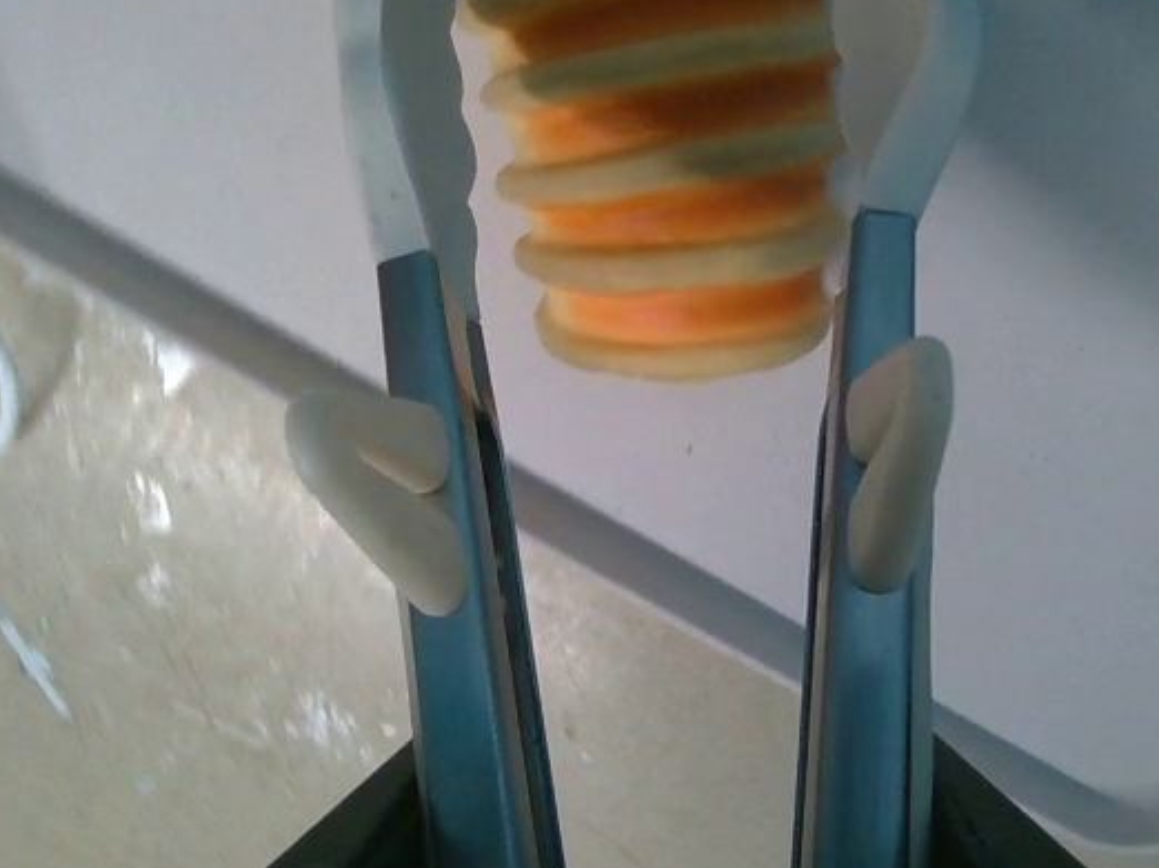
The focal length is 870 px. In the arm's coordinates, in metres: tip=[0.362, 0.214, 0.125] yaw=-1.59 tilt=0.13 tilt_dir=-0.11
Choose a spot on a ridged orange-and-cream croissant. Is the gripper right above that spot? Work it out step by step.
Ridged orange-and-cream croissant: pixel (658, 185)
Where the gripper would land: (665, 440)
Gap right in the picture ≈ -0.001 m
Gap up in the picture ≈ 0.059 m
Picture right, in the arm's axes = (cos(yaw), sin(yaw)) = (cos(-1.59), sin(-1.59)) = (-0.019, -1.000)
Picture up, in the arm's axes = (-sin(yaw), cos(yaw)) = (1.000, -0.019)
Move = gap right × picture right + gap up × picture up = -0.001 × (-0.019, -1.000) + 0.059 × (1.000, -0.019) = (0.059, 0.000) m
Target = tip + move = (0.362, 0.214) + (0.059, 0.000) = (0.421, 0.214) m
Length of the move = √(0.059² + 0.000²) = 0.059 m
Lined up (within 0.02 m)? 0.059 ≥ 0.02, so no
